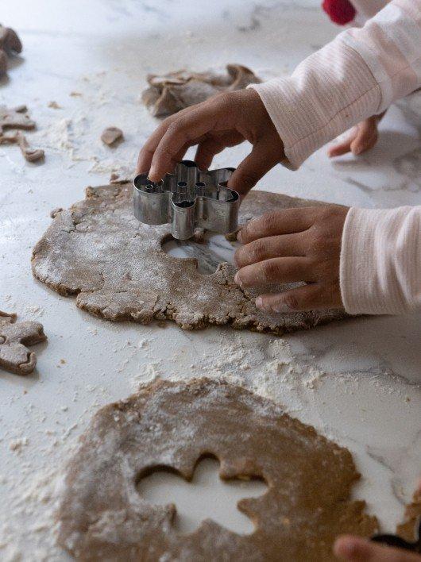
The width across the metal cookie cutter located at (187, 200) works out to 0.07 m.
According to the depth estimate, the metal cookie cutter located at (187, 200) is 0.64 m from the camera.
